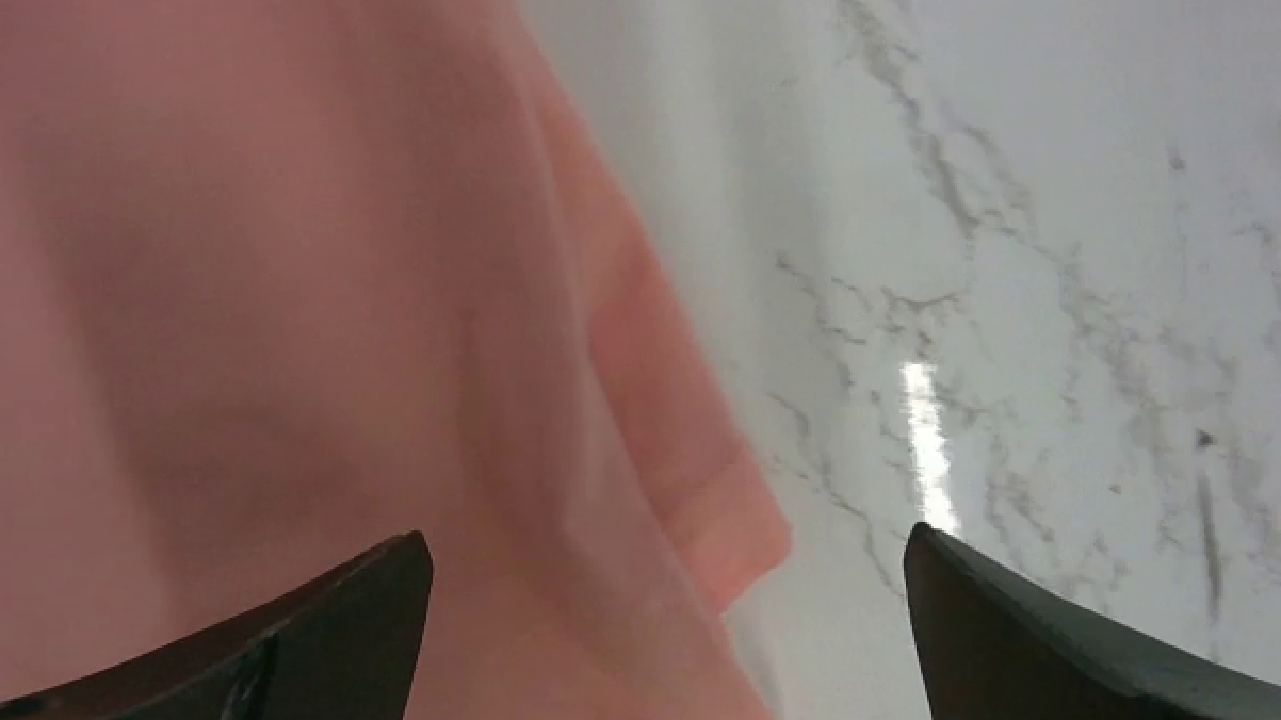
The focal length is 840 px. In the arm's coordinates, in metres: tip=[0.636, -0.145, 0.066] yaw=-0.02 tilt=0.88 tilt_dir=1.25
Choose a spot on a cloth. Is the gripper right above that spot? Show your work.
Cloth: at (327, 297)
Spot straight below the gripper: (625, 529)
Gap right in the picture ≈ -0.057 m
Gap up in the picture ≈ 0.047 m
Picture right, in the arm's axes = (cos(yaw), sin(yaw)) = (cos(-0.02), sin(-0.02)) = (1.000, -0.020)
Picture up, in the arm's axes = (-sin(yaw), cos(yaw)) = (0.020, 1.000)
Move = gap right × picture right + gap up × picture up = -0.057 × (1.000, -0.020) + 0.047 × (0.020, 1.000) = (-0.056, 0.048) m
Goal = tip + move = (0.636, -0.145) + (-0.056, 0.048) = (0.580, -0.097) m
Distance to move = √((-0.056)² + 0.048²) = 0.074 m
Lined up (within 0.02 m)? 0.074 ≥ 0.02, so no
